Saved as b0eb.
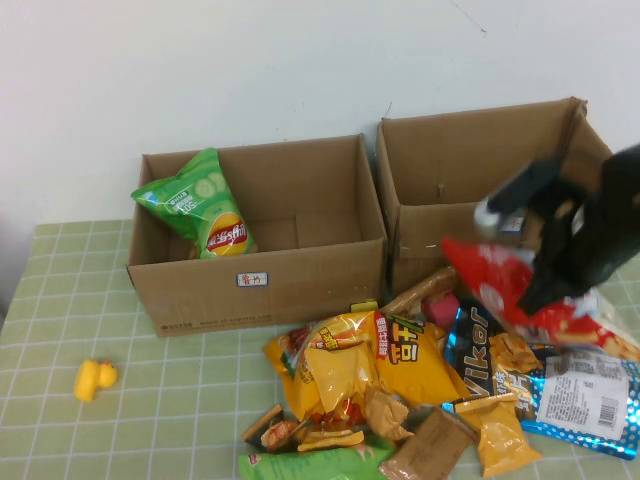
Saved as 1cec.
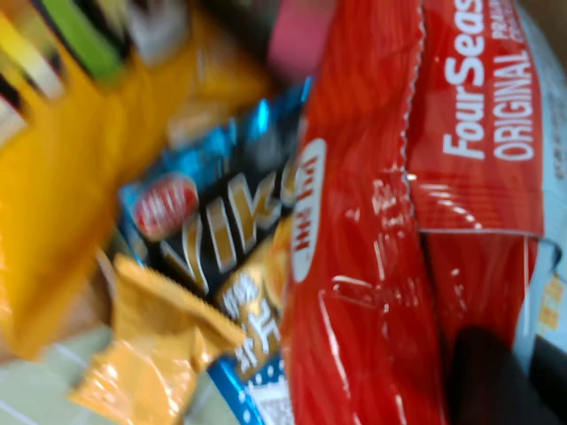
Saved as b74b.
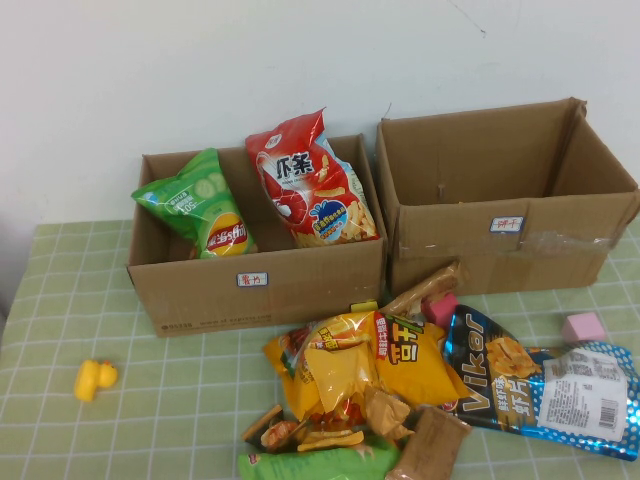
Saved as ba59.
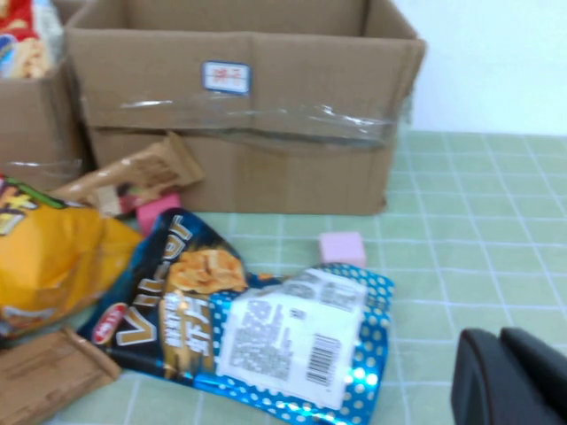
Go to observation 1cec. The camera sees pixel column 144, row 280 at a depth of 257 millimeters.
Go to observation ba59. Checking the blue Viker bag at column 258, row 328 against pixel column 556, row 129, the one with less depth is the blue Viker bag at column 258, row 328.
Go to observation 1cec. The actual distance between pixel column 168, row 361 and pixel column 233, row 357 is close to 32 millimeters.
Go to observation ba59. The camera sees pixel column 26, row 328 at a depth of 366 millimeters.
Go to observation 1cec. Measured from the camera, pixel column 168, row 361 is 258 millimeters away.
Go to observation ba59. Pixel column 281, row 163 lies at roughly 499 millimeters from the camera.
